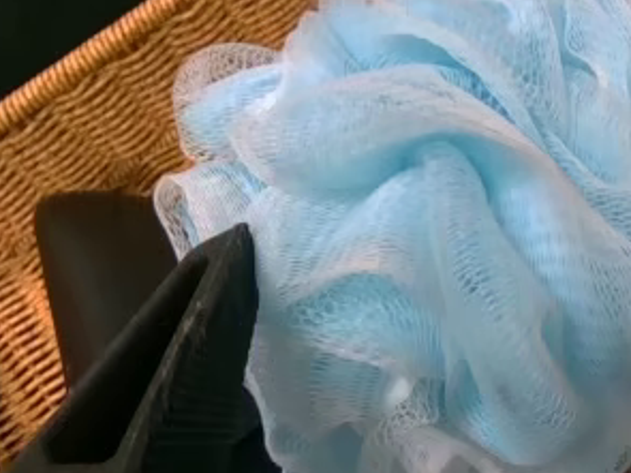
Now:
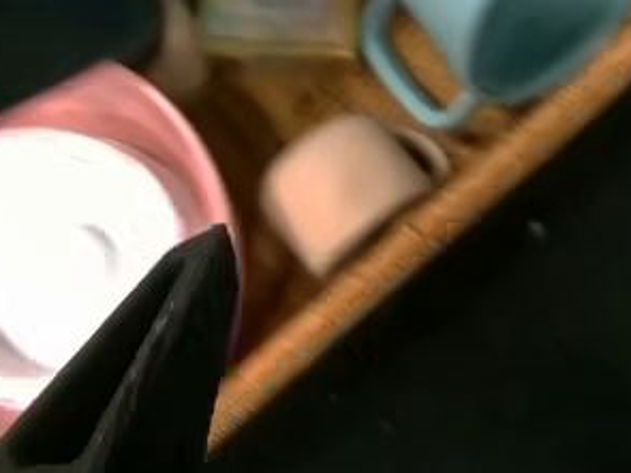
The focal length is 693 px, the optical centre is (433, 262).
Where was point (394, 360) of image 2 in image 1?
out of view
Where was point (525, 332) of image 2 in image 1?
out of view
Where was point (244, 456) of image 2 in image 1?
out of view
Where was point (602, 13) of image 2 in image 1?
out of view
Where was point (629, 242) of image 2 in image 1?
out of view
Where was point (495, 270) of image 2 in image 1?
out of view
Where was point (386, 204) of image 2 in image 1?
out of view
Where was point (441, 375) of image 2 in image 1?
out of view
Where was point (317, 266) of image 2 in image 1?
out of view
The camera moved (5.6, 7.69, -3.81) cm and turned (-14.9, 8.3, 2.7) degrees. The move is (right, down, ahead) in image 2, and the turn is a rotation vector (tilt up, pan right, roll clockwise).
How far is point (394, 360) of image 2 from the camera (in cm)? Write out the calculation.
Match in image 1: out of view, so can't triangulate
Estimated depth ≈ 29.1 cm
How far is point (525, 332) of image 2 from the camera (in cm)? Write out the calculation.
Match in image 1: out of view, so can't triangulate
Estimated depth ≈ 28.8 cm
